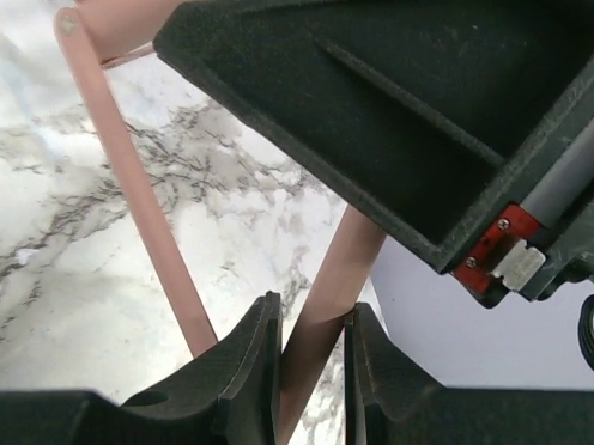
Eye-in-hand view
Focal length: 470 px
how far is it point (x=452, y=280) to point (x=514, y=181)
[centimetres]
approx. 48.8 cm
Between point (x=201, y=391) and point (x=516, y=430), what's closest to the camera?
point (x=516, y=430)
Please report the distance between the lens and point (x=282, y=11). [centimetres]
approx. 11.0 cm
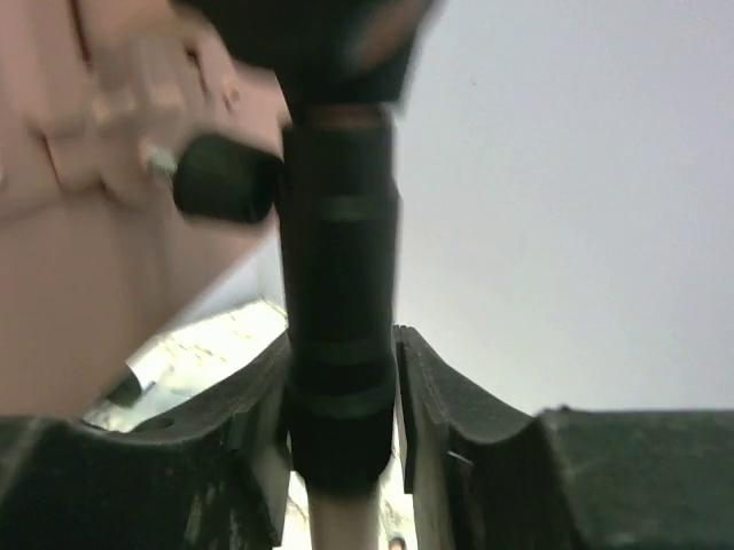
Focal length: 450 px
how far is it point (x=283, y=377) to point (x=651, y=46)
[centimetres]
approx. 41.9 cm
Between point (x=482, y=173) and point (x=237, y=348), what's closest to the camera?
point (x=482, y=173)
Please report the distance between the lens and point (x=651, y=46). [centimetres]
approx. 36.3 cm
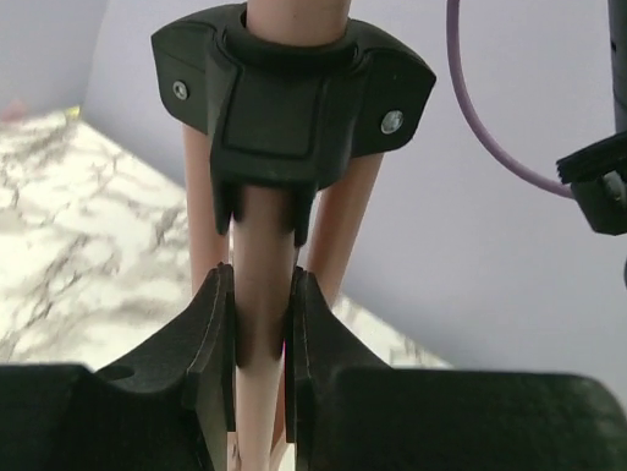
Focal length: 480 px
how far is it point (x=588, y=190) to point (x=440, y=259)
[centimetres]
approx. 40.5 cm
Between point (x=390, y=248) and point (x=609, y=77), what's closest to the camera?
point (x=609, y=77)
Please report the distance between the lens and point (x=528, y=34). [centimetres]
approx. 46.8 cm
